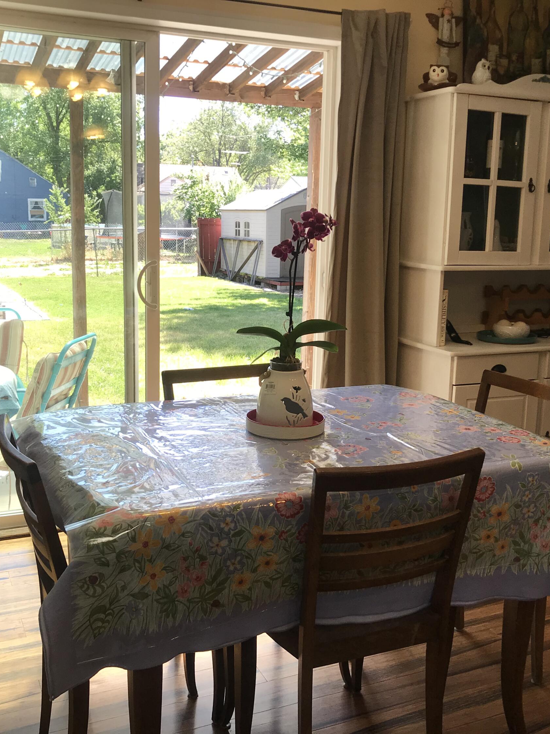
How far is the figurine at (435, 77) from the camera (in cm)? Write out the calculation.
Endpoints: (418, 86), (457, 78)
Actual span ≈ 16.8 cm
Span in pixels = √((457 − 418)² + (86 − 78)²) = 40 px
Focal length ≈ 790 px
Distance from the camera = focal length × actual span ÷ span in pixels = 790 × 16.8 ÷ 40 = 331.8 cm
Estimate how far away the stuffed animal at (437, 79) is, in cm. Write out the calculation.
Endpoints: (418, 85), (457, 77)
Actual span ≈ 16.8 cm
Span in pixels = √((457 − 418)² + (85 − 77)²) = 40 px
Distance from the camera = focal length × actual span ÷ span in pixels = 790 × 16.8 ÷ 40 = 331.8 cm
